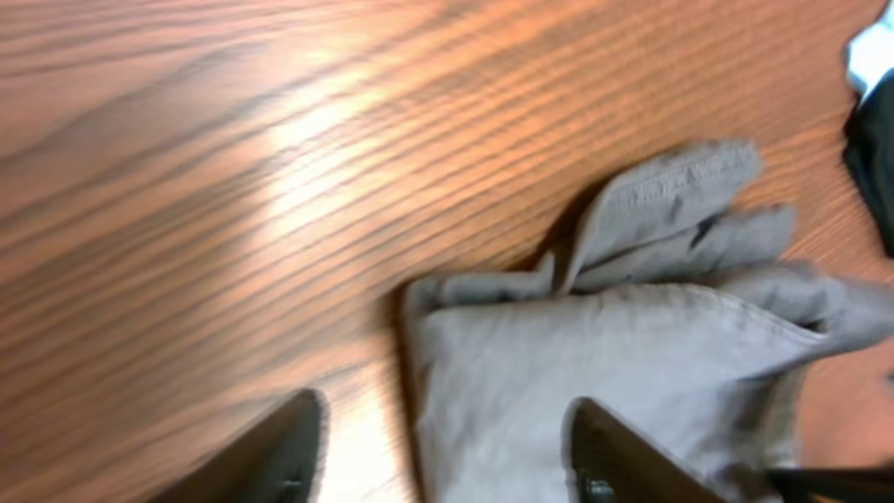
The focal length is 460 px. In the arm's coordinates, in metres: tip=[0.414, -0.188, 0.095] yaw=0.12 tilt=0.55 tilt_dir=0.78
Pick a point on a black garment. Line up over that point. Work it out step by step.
Black garment: at (870, 123)
Where the gripper would land: (334, 300)
Gap right in the picture ≈ 0.396 m
Gap up in the picture ≈ 0.099 m
Picture right, in the arm's axes = (cos(yaw), sin(yaw)) = (cos(0.12), sin(0.12)) = (0.993, 0.120)
Picture up, in the arm's axes = (-sin(yaw), cos(yaw)) = (-0.120, 0.993)
Move = gap right · picture right + gap up · picture up = 0.396 · (0.993, 0.120) + 0.099 · (-0.120, 0.993) = (0.381, 0.146) m
New position = tip + move = (0.414, -0.188) + (0.381, 0.146) = (0.795, -0.042) m
Distance to move = √(0.381² + 0.146²) = 0.408 m
Lined up to begin with (within 0.02 m)? 0.408 ≥ 0.02, so no
